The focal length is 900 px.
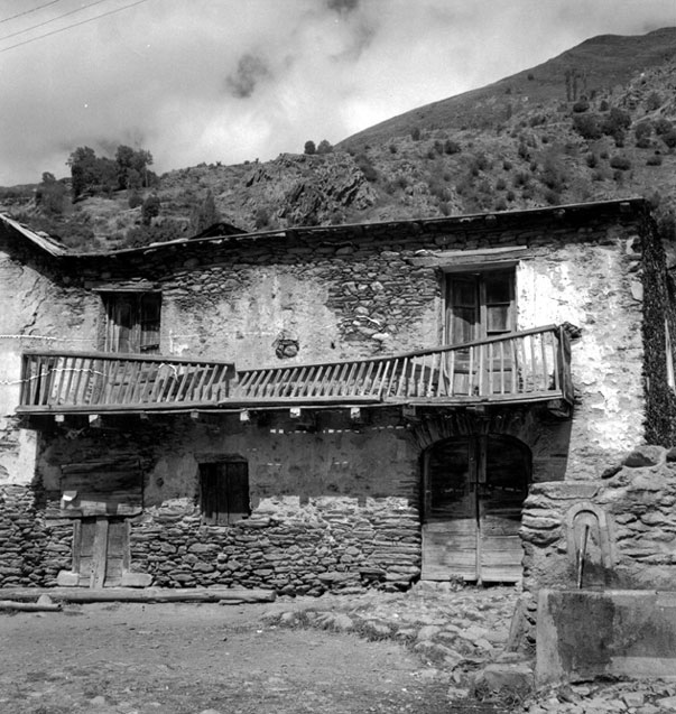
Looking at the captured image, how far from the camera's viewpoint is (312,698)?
8.12 metres

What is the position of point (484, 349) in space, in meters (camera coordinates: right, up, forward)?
(2.39, 0.13, 14.61)

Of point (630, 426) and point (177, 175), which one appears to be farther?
point (177, 175)

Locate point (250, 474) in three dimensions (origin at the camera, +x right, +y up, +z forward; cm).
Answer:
(-150, -202, 1541)

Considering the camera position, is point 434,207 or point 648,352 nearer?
point 648,352

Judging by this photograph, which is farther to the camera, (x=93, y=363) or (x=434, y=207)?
(x=434, y=207)

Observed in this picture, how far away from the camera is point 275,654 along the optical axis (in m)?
10.2

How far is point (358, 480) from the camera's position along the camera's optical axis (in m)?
14.8

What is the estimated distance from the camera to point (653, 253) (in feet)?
53.0

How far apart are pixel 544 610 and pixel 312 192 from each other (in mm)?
42991

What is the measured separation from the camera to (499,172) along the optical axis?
54.5 m

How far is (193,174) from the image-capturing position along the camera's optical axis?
205ft

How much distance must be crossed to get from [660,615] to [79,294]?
44.4ft

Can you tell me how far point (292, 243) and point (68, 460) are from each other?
5.70 m

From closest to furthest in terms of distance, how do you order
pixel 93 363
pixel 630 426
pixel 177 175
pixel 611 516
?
1. pixel 611 516
2. pixel 630 426
3. pixel 93 363
4. pixel 177 175

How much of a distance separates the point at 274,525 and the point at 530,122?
56.8 meters

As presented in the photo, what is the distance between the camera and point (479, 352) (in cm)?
1499

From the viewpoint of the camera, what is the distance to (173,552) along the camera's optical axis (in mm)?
15484

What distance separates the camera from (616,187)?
50719mm

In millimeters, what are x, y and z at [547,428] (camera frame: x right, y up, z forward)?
(3344, -1144, 14305)

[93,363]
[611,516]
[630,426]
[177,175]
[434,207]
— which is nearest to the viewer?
[611,516]

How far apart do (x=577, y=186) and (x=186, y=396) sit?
134ft

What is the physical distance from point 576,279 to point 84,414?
342 inches
